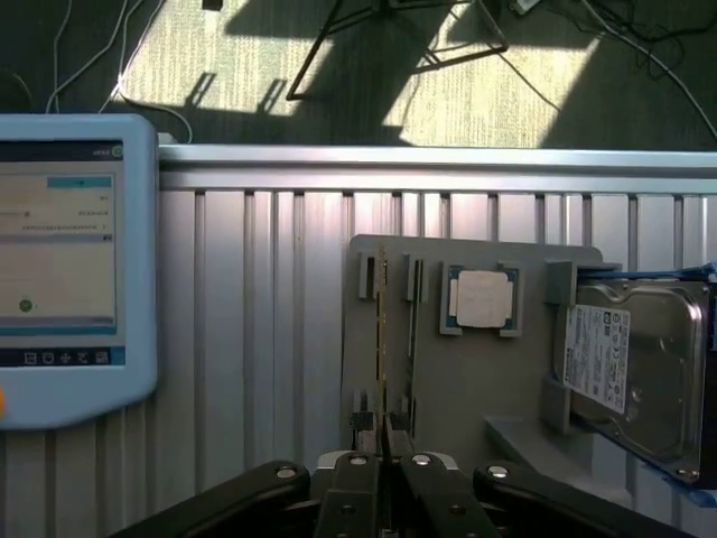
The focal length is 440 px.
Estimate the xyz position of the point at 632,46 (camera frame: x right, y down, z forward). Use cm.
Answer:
(77.8, -64.5, 123.3)

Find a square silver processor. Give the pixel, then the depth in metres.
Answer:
[484, 300], 0.342 metres

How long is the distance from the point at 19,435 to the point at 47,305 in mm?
120

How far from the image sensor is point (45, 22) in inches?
46.31

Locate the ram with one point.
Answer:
(381, 335)

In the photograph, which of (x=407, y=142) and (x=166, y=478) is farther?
(x=407, y=142)

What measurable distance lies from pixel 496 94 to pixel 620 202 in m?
0.970

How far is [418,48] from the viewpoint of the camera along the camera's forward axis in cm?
120.9

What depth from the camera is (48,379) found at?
31.3cm

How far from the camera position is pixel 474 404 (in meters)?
0.355

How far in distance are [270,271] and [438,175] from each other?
0.158 meters

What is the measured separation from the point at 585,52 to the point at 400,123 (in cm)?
56.6

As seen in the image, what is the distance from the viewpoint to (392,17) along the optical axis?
1.207m

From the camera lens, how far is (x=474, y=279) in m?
0.342

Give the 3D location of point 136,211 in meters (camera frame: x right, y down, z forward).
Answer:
(-0.160, -0.046, 0.317)

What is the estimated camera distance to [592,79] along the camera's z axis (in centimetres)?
122.7

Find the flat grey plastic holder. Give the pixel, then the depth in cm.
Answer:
[527, 258], 35.8 cm

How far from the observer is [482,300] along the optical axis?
34.2 centimetres

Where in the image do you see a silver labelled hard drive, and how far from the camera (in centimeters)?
(633,370), 25.4 centimeters

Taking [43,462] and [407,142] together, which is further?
[407,142]
